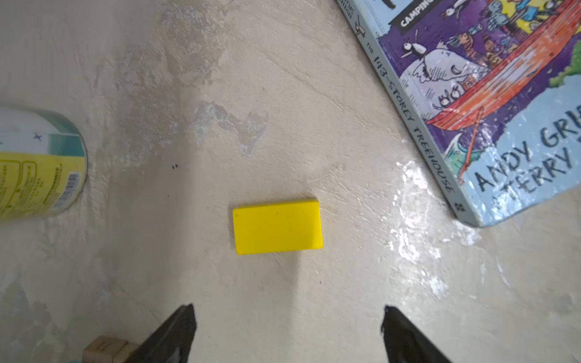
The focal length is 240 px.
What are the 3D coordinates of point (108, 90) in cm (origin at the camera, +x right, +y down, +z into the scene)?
(-14.6, -6.9, 18.4)

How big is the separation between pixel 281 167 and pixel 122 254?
0.14m

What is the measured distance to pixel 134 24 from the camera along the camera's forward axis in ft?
0.59

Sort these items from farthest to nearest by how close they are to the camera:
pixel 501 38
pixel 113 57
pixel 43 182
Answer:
pixel 113 57 > pixel 43 182 > pixel 501 38

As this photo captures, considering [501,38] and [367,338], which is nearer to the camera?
[501,38]

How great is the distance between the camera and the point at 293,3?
168mm

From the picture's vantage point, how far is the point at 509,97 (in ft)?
0.45

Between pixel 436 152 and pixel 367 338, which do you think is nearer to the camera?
pixel 436 152

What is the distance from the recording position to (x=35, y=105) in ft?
0.62

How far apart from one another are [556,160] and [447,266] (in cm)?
8.7

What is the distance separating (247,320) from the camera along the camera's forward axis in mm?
186

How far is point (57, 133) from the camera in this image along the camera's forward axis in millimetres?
168

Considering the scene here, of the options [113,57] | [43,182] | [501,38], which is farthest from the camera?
[113,57]

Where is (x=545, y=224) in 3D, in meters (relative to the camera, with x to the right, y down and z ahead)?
(0.173, 0.027, 0.164)

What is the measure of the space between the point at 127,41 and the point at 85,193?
0.391ft

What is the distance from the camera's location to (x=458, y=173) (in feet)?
0.48

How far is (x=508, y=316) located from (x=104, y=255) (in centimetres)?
30.2

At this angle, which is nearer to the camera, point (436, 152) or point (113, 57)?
point (436, 152)

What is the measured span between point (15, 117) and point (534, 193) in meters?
0.33

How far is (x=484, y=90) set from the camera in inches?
5.48

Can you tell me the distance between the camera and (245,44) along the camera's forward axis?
0.567 feet

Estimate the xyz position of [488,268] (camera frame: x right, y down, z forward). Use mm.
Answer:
(137, 55, 169)

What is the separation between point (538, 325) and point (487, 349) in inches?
1.45
